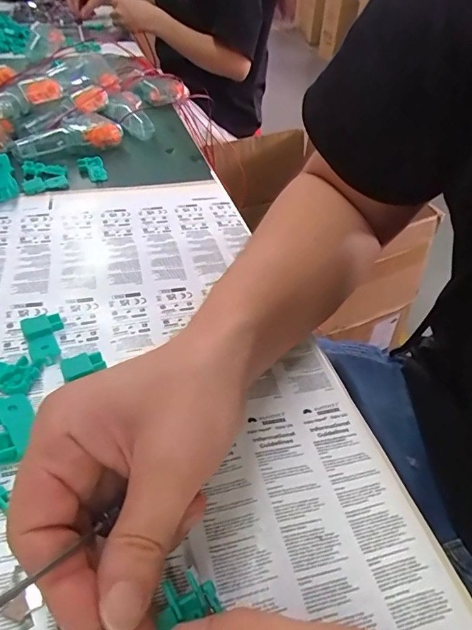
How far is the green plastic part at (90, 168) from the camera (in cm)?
49.6
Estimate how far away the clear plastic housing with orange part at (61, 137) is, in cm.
52.4
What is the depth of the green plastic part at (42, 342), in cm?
29.9
